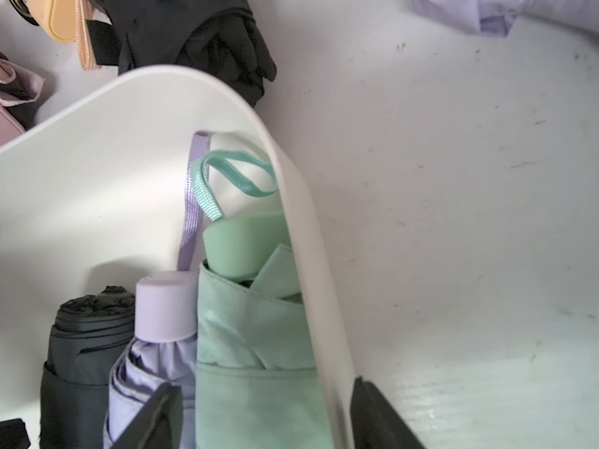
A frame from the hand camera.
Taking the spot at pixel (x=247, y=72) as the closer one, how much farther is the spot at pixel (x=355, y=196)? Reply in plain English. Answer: About 24 millimetres further away.
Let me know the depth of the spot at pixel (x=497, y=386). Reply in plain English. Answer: Somewhere near 148 millimetres.
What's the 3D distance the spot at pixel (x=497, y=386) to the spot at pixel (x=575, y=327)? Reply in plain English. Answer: 37 millimetres
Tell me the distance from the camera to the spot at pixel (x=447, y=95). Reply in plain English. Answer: 152 millimetres from the camera.
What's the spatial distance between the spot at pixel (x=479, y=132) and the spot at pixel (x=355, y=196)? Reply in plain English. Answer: Just about 58 millimetres.
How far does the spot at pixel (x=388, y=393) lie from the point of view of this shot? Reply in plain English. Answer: Approximately 158 millimetres.
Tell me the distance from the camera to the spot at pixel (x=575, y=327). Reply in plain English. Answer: About 142 millimetres from the camera.
